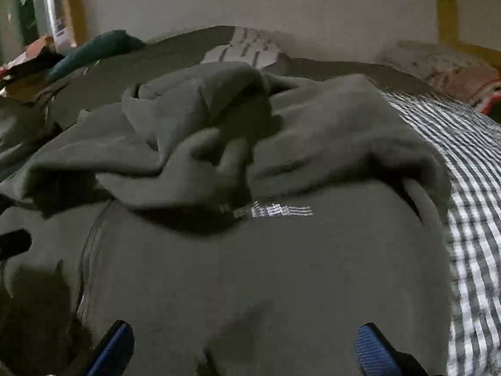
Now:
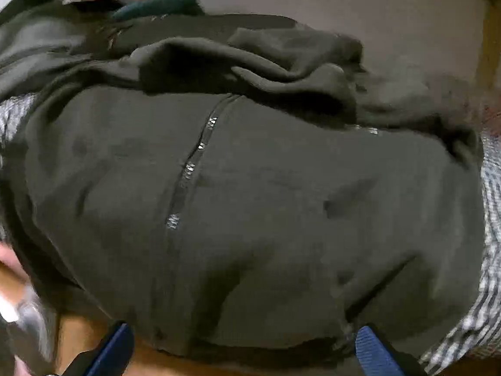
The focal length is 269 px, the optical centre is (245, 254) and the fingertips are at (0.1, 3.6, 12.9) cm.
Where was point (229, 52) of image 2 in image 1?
[85, 159]
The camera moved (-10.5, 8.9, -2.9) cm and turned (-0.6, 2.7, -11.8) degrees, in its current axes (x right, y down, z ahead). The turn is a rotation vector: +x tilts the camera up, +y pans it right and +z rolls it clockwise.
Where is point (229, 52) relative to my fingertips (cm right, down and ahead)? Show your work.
In image 1: (85, 159)
Lens distortion: too large to triangulate
Estimated depth ≈ 20.4 cm
Right of the camera ≈ -1.6 cm
Down from the camera ≈ -19.4 cm
Offset = (right, down, depth) - fingertips = (-1.6, -19.4, 20.4) - (0.1, 3.6, 12.9) = (-1.7, -23.0, 7.5) cm
If I closed now, would that point be between the fingertips? no
